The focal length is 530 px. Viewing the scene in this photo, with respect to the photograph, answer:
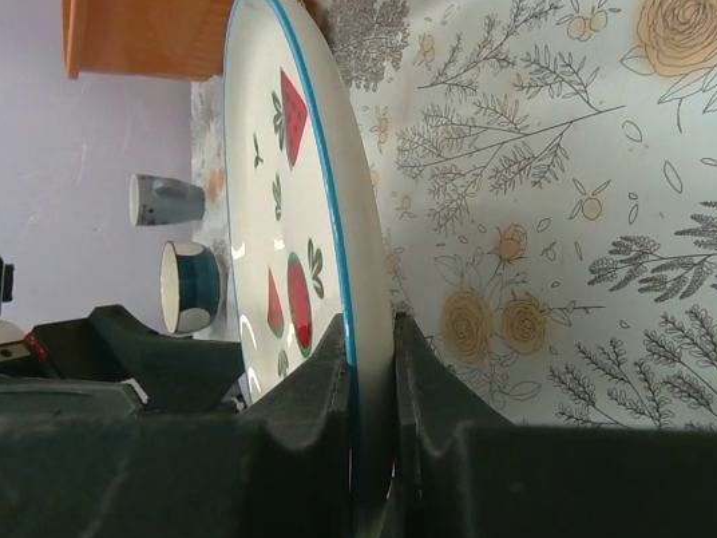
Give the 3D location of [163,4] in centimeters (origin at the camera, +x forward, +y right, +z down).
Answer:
(45.9, -17.0, -23.1)

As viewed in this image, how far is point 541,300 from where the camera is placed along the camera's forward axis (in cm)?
23.6

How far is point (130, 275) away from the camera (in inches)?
31.48

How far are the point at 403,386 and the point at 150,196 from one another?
663mm

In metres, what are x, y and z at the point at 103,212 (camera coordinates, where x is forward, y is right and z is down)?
(0.776, -0.370, -0.083)

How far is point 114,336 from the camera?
33.6 centimetres

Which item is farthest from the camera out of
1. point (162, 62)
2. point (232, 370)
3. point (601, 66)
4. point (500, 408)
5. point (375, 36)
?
point (162, 62)

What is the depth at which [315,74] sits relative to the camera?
11.9 centimetres

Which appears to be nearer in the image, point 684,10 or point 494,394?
point 684,10

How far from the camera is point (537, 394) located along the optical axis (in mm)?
240

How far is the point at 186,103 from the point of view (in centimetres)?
82.3

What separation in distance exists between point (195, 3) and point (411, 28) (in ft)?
0.819

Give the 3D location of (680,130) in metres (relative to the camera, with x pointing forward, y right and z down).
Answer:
(0.180, 0.114, -0.049)

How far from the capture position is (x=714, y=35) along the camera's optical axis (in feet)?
0.554

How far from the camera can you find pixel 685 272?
18.0 cm

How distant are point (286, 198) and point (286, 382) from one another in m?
0.128

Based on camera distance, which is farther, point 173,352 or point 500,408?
point 173,352

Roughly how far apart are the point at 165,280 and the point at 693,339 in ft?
1.984

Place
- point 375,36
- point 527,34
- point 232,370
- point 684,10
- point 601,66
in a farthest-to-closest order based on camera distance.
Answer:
point 375,36
point 232,370
point 527,34
point 601,66
point 684,10

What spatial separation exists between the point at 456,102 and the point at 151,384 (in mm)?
246

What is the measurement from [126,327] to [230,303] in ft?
0.948

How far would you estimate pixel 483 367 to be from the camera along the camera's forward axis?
270 mm
